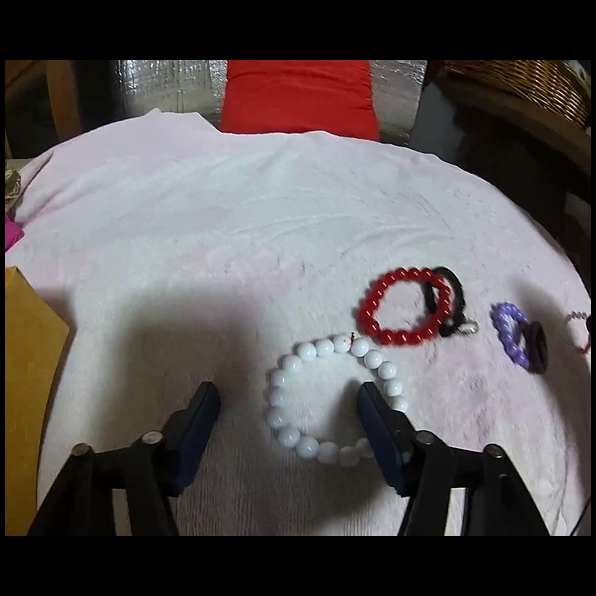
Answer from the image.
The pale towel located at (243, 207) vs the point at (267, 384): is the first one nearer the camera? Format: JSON {"value": false}
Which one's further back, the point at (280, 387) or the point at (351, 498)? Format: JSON {"value": "point at (280, 387)"}
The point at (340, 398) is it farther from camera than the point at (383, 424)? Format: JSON {"value": true}
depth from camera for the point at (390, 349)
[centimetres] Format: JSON {"value_cm": 13.5}
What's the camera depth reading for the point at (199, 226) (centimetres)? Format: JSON {"value_cm": 19.8}
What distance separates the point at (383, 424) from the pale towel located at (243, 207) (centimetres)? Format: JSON {"value_cm": 20.4}
